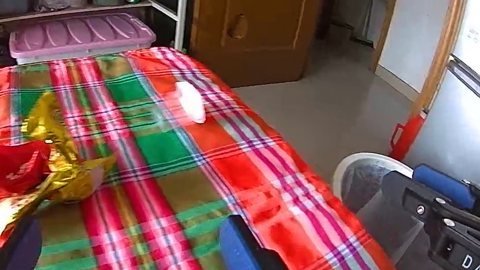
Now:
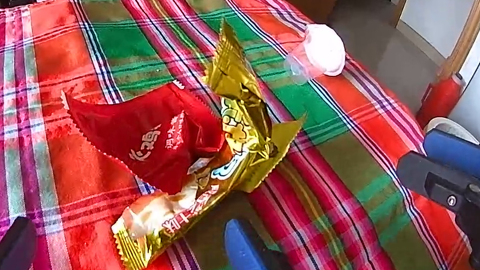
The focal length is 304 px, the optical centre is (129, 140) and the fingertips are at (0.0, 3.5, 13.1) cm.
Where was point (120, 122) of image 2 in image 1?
[5, 157]
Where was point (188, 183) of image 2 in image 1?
[31, 193]
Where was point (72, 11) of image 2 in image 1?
[9, 80]
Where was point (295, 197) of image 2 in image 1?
[117, 210]
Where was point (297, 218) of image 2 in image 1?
[113, 224]
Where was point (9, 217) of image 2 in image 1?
out of view
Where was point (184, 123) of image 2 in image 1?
[37, 157]
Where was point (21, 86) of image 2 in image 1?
out of view
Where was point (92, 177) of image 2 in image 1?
out of view
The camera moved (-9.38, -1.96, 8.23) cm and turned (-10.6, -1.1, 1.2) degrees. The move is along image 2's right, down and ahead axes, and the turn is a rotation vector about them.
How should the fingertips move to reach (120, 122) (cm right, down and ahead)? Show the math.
In image 1: (5, 157)
Lens distortion: too large to triangulate
Depth: about 16.2 cm
Right of the camera = (x - centre x) * depth / focal length = (120 - 129) * 16.2 / 304 = -0.5 cm
Down from the camera = (y - centre y) * depth / focal length = (122 - 140) * 16.2 / 304 = -1.0 cm
From the fingertips = (right, down, depth) - fingertips = (-0.5, -1.0, 16.2) - (0.0, 3.5, 13.1) = (-0.5, -4.5, 3.1) cm
Would the fingertips close on that exact spot? no
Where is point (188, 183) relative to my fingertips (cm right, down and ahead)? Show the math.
In image 1: (31, 193)
Lens distortion: small
Without the rotation = (31, 193) rotated by (10.6, 1.1, -1.2) degrees = (39, 138)
Shift in x = 39 - 188 = -149 px
Pixels from centre = 39 - 129 = -90 px
Depth = (focal length * move right - pixels from centre * move ahead) / shift = (304 * (-9.38) - (-90) * 8.23) / (-149) = (-2851.52 - (-740.7)) / (-149) = -2110.82 / (-149) = 14.2 cm
Right of the camera = (x - centre x) * depth / focal length = (188 - 129) * 14.2 / 304 = 2.8 cm
Down from the camera = (y - centre y) * depth / focal length = (183 - 140) * 14.2 / 304 = 2.0 cm
From the fingertips = (right, down, depth) - fingertips = (2.8, 2.0, 14.2) - (0.0, 3.5, 13.1) = (2.8, -1.5, 1.1) cm
Would the fingertips close on that exact spot? maybe
